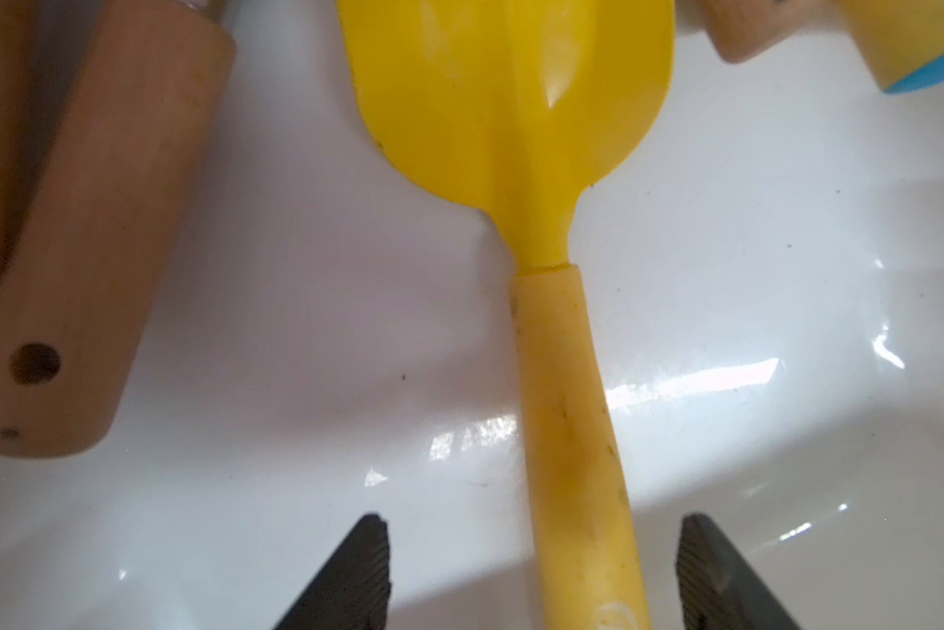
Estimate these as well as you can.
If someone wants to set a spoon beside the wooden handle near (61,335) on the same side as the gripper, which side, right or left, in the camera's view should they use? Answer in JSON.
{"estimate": "right"}

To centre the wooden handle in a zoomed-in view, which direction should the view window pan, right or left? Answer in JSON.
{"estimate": "left"}

